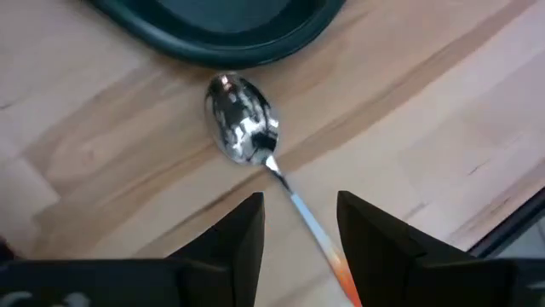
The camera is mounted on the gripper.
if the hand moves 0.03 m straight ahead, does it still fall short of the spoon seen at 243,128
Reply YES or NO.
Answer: YES.
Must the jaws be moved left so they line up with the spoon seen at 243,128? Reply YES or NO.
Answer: YES.
